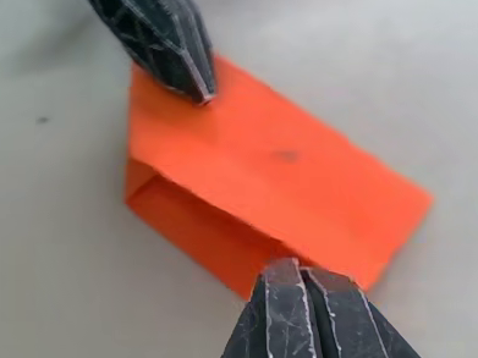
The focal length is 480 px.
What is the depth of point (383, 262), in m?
0.146
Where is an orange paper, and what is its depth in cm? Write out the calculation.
Pixel: (250, 183)
Edges: (130, 106), (379, 274)
Apparent size = sqrt((379 - 130)**2 + (274 - 106)**2) = 300 px
True size ~ 9.9 cm
Depth = focal length * true size / apparent size = 480 * 9.9 / 300 = 15.8 cm
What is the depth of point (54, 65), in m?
0.179
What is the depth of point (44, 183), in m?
0.155
